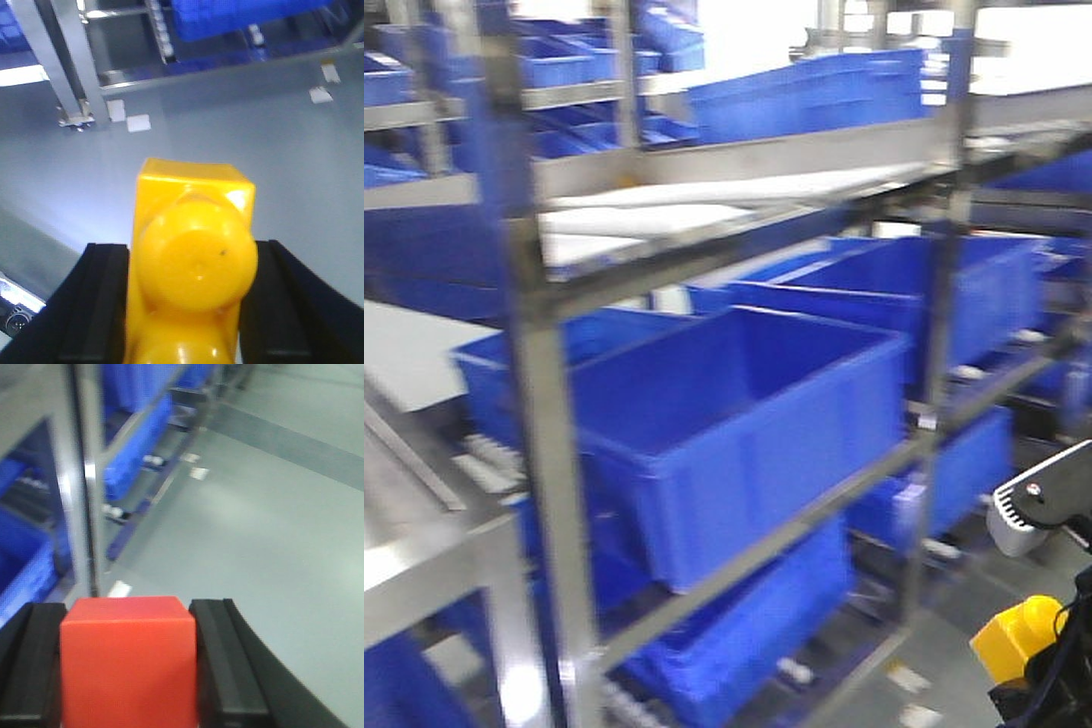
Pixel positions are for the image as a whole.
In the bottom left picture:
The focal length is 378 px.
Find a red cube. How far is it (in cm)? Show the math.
Position in the image: (126, 664)
Endpoints: (61, 664), (196, 664)
Apparent span = 196 - 61 = 135 px
Real span ≈ 3.5 cm
Depth = focal length · real span / apparent span = 378 · 3.5 / 135 = 9.8 cm
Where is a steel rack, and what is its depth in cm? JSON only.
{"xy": [79, 479], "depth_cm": 64.9}
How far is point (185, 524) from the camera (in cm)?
135.2
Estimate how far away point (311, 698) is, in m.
0.08
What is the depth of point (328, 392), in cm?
180.7
